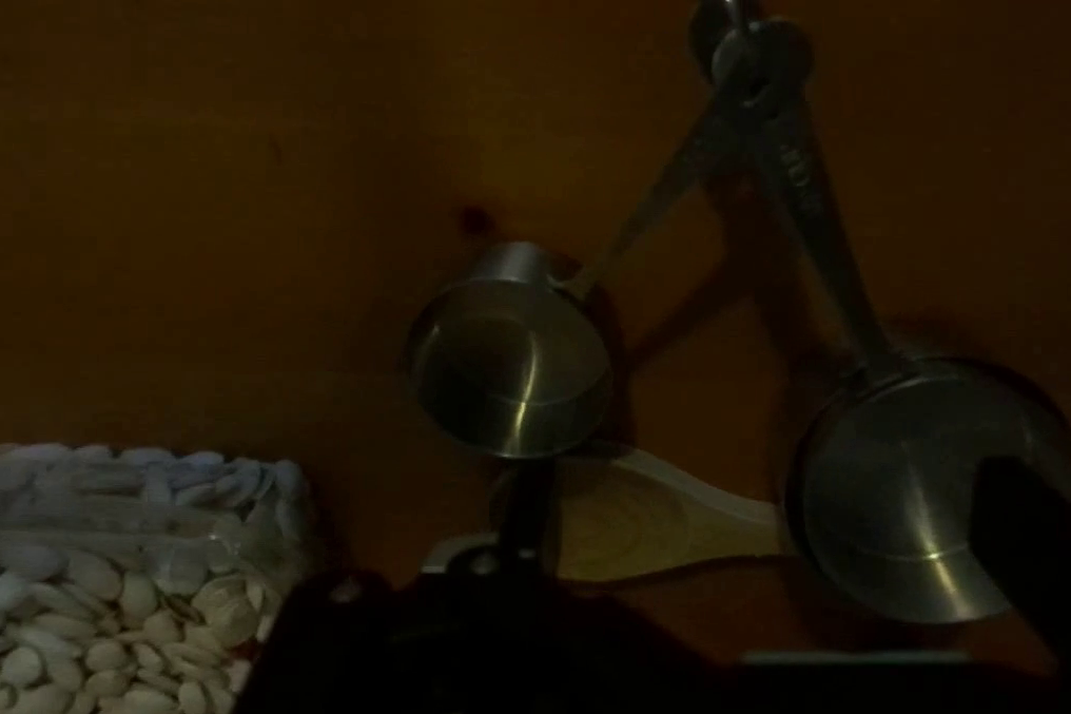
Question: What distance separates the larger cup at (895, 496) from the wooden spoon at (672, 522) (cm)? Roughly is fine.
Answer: approx. 9 centimeters

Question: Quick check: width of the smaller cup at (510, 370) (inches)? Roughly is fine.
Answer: approx. 2 inches

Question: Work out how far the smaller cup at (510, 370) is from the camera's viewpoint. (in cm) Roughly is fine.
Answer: approx. 24 centimeters

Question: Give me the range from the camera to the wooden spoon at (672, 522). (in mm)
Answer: approx. 278 millimeters

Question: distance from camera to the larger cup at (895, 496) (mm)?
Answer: approx. 221 millimeters

